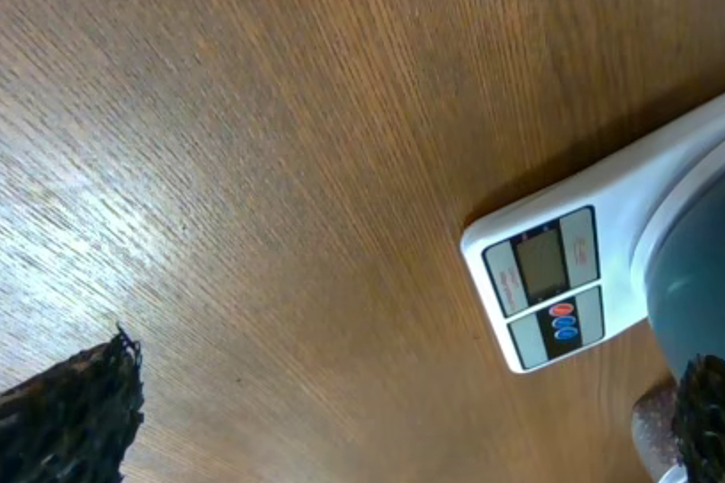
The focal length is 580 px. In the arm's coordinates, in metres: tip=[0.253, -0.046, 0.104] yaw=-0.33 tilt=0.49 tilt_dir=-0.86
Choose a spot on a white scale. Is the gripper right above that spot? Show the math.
White scale: at (557, 253)
Where the gripper would land: (256, 58)
Offset right in the picture ≈ 0.122 m
Offset up in the picture ≈ -0.123 m
Picture right, in the arm's axes = (cos(yaw), sin(yaw)) = (cos(-0.33), sin(-0.33)) = (0.946, -0.324)
Picture up, in the arm's axes = (-sin(yaw), cos(yaw)) = (0.324, 0.946)
Move = offset right × picture right + offset up × picture up = 0.122 × (0.946, -0.324) + (-0.123) × (0.324, 0.946) = (0.076, -0.156) m
Goal = tip + move = (0.253, -0.046) + (0.076, -0.156) = (0.329, -0.202) m
Length of the move = √(0.076² + (-0.156)²) = 0.174 m
Lined up (within 0.02 m)? 0.174 ≥ 0.02, so no
